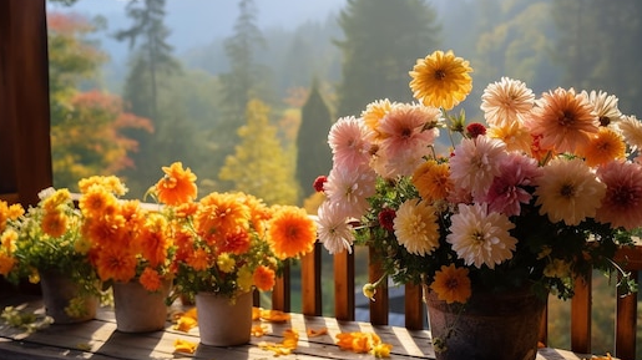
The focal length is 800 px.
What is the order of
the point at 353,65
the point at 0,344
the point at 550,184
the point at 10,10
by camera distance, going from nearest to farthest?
the point at 550,184
the point at 0,344
the point at 10,10
the point at 353,65

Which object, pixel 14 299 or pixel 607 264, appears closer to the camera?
pixel 607 264

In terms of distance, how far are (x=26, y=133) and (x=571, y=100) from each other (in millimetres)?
1842

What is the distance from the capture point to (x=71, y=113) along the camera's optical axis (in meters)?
11.2

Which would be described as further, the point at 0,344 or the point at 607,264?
the point at 0,344

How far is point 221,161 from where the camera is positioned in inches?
488

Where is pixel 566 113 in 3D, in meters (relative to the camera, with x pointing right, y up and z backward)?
(0.46, 0.12, -1.49)

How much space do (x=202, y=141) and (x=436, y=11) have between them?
4.11 metres

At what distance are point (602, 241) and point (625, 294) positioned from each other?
31 centimetres

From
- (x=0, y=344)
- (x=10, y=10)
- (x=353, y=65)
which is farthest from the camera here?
(x=353, y=65)

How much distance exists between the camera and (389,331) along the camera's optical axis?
2160mm

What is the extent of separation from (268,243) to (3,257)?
2.50 ft

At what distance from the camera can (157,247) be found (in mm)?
1982

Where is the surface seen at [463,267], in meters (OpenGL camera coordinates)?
(0.28, -0.17, -1.56)

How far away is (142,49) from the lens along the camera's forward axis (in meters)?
13.0

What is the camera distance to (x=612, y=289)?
8.89m

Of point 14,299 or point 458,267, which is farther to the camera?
point 14,299

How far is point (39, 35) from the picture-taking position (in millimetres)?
2658

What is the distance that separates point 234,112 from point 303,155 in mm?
1603

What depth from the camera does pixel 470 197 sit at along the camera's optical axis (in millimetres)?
1529

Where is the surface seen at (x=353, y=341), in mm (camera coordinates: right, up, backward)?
(81, -405, -2003)

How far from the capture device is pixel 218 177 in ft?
40.5

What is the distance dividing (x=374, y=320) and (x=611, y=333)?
7.32 m
